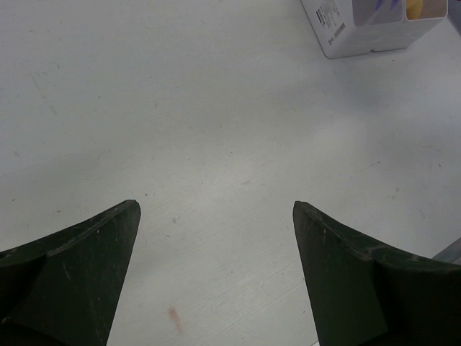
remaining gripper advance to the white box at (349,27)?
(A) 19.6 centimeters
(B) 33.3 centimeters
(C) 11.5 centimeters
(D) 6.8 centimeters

B

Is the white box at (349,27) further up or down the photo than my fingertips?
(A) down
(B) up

B

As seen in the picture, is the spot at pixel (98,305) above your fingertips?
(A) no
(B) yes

A

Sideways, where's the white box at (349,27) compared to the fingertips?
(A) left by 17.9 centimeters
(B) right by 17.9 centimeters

B

